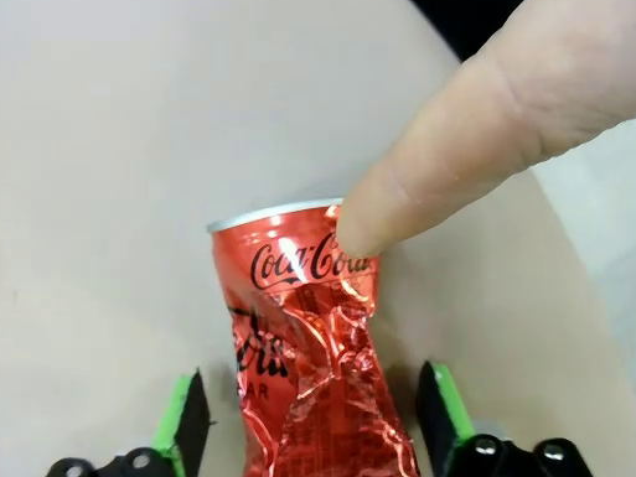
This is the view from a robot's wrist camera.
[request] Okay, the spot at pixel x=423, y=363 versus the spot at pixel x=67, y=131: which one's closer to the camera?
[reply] the spot at pixel x=423, y=363
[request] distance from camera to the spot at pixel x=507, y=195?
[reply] 15cm
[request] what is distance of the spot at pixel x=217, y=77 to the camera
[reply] 16cm
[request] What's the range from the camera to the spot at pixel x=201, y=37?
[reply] 17cm
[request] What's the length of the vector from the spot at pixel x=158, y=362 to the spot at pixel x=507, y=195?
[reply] 14cm
